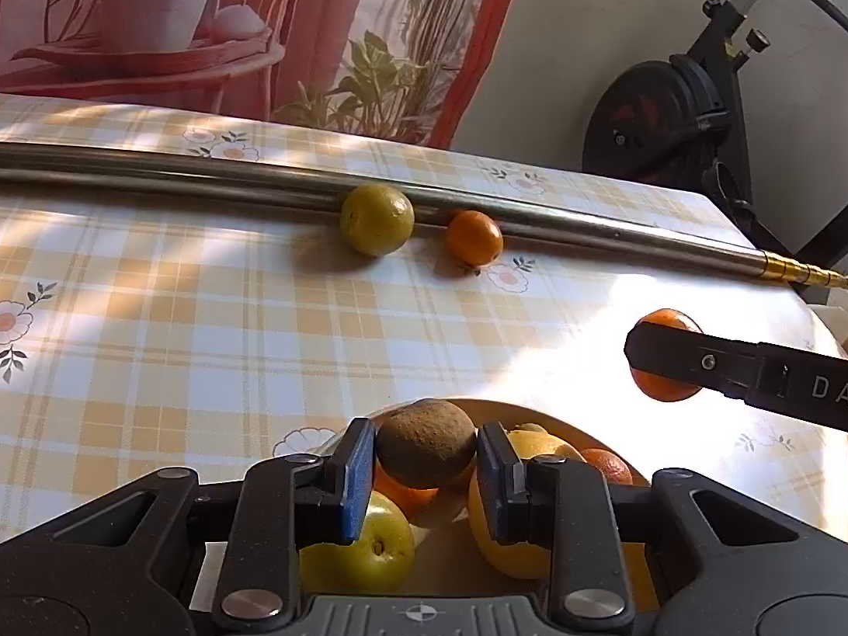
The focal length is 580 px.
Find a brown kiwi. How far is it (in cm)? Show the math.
Position in the image: (426, 441)
Edge pixels: (392, 477), (460, 409)
Apparent span = sqrt((460 - 392)^2 + (477 - 409)^2) = 96 px
Actual span ≈ 2.4 cm
Depth = focal length * actual span / apparent span = 580 * 2.4 / 96 = 14.5 cm
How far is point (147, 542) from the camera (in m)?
0.071
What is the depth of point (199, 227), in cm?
35.0
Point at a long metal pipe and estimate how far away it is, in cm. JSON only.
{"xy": [94, 168], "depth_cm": 33.0}
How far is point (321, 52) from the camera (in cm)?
80.6
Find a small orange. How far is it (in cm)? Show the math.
Position in the image: (474, 238)
Edge pixels: (448, 225), (501, 251)
Apparent span = sqrt((501 - 448)^2 + (251 - 225)^2) = 59 px
Actual span ≈ 4.1 cm
Depth = focal length * actual span / apparent span = 580 * 4.1 / 59 = 40.3 cm
